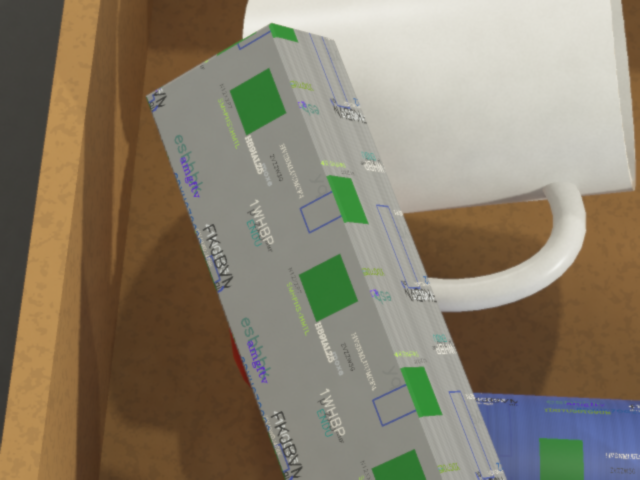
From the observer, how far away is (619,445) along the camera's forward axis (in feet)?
1.874

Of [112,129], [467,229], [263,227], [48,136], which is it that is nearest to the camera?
[263,227]

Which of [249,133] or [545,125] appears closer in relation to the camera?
[249,133]

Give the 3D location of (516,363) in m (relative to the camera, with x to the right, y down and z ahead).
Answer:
(0.066, 0.042, 0.671)

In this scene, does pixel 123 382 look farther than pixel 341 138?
Yes

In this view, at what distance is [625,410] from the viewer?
0.586 m

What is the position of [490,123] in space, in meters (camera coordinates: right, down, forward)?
(0.051, -0.035, 0.594)

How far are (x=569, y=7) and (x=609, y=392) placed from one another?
144mm

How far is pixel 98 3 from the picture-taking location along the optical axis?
601 millimetres

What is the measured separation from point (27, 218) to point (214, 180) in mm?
170

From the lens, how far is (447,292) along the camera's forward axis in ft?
1.978

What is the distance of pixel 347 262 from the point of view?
52.8 centimetres

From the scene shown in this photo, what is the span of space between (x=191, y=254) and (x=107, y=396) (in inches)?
2.42

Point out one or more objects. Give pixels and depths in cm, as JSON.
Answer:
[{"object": "mug", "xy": [486, 110], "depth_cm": 59.3}]

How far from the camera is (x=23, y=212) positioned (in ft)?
2.309

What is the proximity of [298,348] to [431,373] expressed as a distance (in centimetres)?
3.6

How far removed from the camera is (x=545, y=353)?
67.3cm

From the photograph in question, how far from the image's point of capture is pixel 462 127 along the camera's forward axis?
23.46 inches
